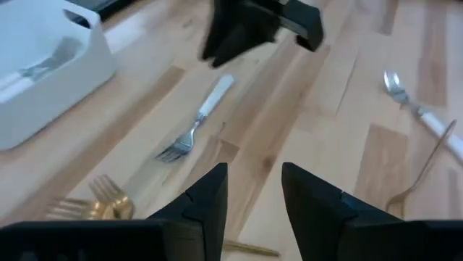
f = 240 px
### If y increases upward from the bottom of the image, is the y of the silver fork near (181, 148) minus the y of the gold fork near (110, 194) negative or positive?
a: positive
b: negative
a

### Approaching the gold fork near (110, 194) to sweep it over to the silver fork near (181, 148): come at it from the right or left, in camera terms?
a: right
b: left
b

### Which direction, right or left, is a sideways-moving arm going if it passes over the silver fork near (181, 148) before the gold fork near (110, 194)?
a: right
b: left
b

